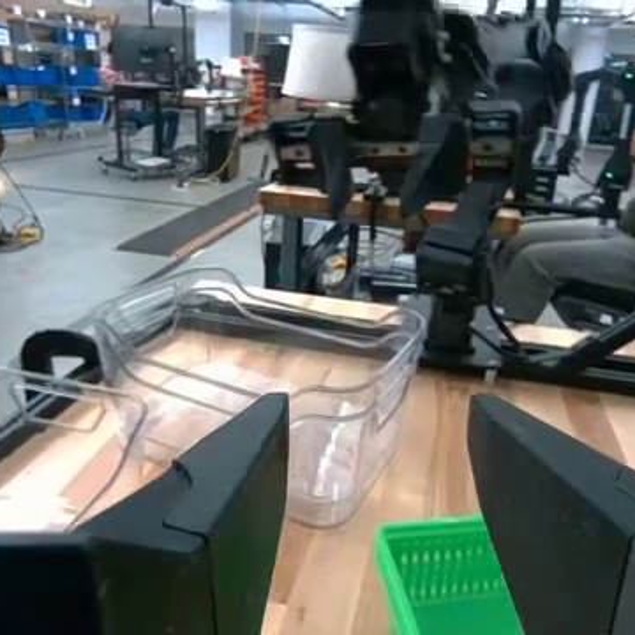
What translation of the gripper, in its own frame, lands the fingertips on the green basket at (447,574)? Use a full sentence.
Expressed in the hand's own frame, the displacement to the green basket at (447,574) is 5.8 centimeters to the right, 21.2 centimeters down and 18.2 centimeters forward.
